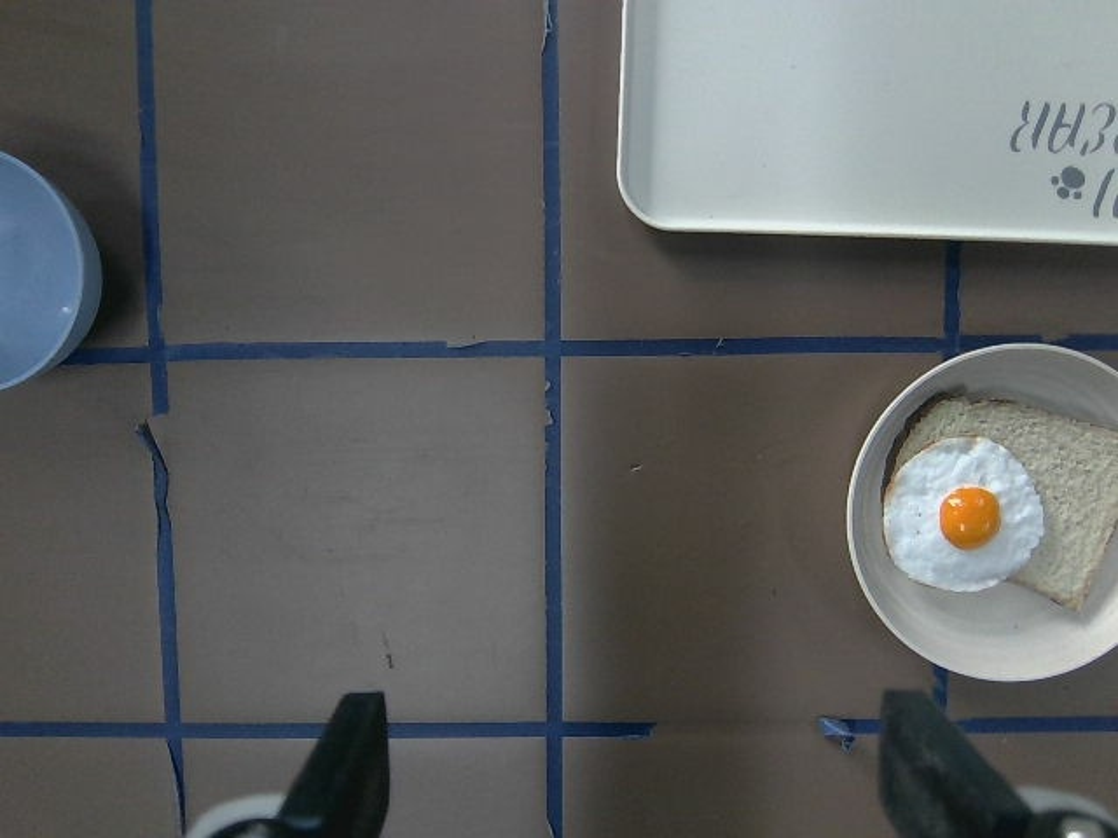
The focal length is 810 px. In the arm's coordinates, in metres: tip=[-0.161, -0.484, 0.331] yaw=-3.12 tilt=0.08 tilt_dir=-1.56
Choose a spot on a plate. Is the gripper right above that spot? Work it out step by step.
Plate: pixel (1003, 632)
Spot straight below the gripper: (588, 498)
Gap right in the image ~ 0.254 m
Gap up in the image ~ -0.090 m
Image right, in the arm's axes = (cos(yaw), sin(yaw)) = (cos(-3.12), sin(-3.12)) = (-1.000, -0.022)
Image up, in the arm's axes = (-sin(yaw), cos(yaw)) = (0.022, -1.000)
Move = gap right * image right + gap up * image up = 0.254 * (-1.000, -0.022) + (-0.090) * (0.022, -1.000) = (-0.256, 0.084) m
New position = tip + move = (-0.161, -0.484) + (-0.256, 0.084) = (-0.417, -0.400) m
Distance to move = sqrt((-0.256)**2 + 0.084**2) = 0.269 m
Lined up (within 0.02 m)? 0.269 >= 0.02, so no
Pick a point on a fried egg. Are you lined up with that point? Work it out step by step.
Fried egg: pixel (965, 514)
Spot straight below the gripper: (588, 498)
Gap right in the image ~ 0.216 m
Gap up in the image ~ -0.010 m
Image right, in the arm's axes = (cos(yaw), sin(yaw)) = (cos(-3.12), sin(-3.12)) = (-1.000, -0.022)
Image up, in the arm's axes = (-sin(yaw), cos(yaw)) = (0.022, -1.000)
Move = gap right * image right + gap up * image up = 0.216 * (-1.000, -0.022) + (-0.010) * (0.022, -1.000) = (-0.216, 0.005) m
New position = tip + move = (-0.161, -0.484) + (-0.216, 0.005) = (-0.377, -0.479) m
Distance to move = sqrt((-0.216)**2 + 0.005**2) = 0.216 m
Lined up (within 0.02 m)? 0.216 >= 0.02, so no
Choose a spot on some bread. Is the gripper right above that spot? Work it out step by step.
Bread: pixel (1069, 454)
Spot straight below the gripper: (588, 498)
Gap right in the image ~ 0.285 m
Gap up in the image ~ 0.022 m
Image right, in the arm's axes = (cos(yaw), sin(yaw)) = (cos(-3.12), sin(-3.12)) = (-1.000, -0.022)
Image up, in the arm's axes = (-sin(yaw), cos(yaw)) = (0.022, -1.000)
Move = gap right * image right + gap up * image up = 0.285 * (-1.000, -0.022) + 0.022 * (0.022, -1.000) = (-0.285, -0.028) m
New position = tip + move = (-0.161, -0.484) + (-0.285, -0.028) = (-0.446, -0.512) m
Distance to move = sqrt((-0.285)**2 + (-0.028)**2) = 0.286 m
Lined up (within 0.02 m)? 0.286 >= 0.02, so no
